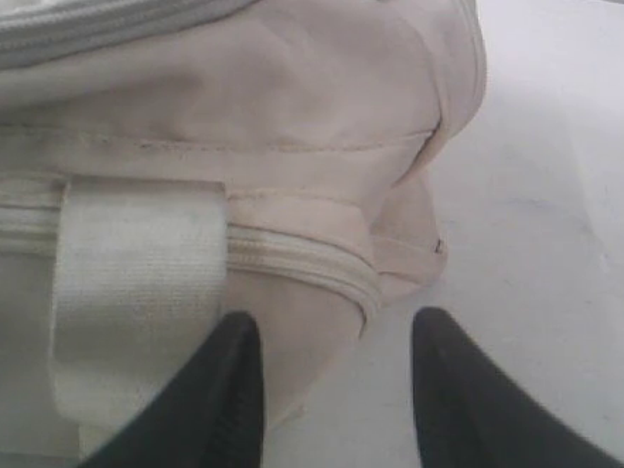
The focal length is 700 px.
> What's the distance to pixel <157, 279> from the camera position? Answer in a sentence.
Relative to the camera, pixel <157, 279> sits at a depth of 0.175 meters.
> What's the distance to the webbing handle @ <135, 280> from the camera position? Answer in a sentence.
Relative to the camera, the webbing handle @ <135, 280> sits at a depth of 0.175 meters.
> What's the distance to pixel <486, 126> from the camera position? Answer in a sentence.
Relative to the camera, pixel <486, 126> sits at a depth of 0.479 meters.
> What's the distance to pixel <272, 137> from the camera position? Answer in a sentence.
Relative to the camera, pixel <272, 137> sits at a depth of 0.202 meters.
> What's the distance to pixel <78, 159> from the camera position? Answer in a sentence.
Relative to the camera, pixel <78, 159> sits at a depth of 0.186 meters.
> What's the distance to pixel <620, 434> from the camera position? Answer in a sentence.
Relative to the camera, pixel <620, 434> sits at a depth of 0.310 meters.
